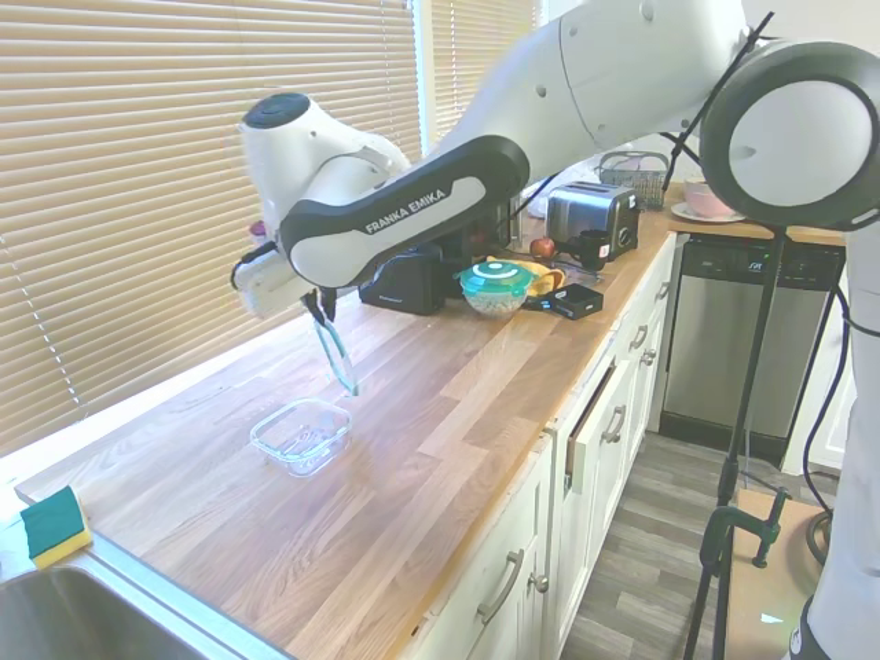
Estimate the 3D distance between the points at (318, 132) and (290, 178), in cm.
5.6
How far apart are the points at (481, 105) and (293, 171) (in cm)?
22.5
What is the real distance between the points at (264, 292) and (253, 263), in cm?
4.1
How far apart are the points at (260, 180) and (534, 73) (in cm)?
31.1
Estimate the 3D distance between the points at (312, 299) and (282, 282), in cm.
7.8
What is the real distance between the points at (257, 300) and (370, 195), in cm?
26.9
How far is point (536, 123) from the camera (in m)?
0.416
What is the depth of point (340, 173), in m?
0.535
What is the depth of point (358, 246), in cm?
49.8
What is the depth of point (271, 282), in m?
0.675
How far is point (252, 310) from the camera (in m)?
0.683
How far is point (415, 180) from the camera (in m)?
0.445
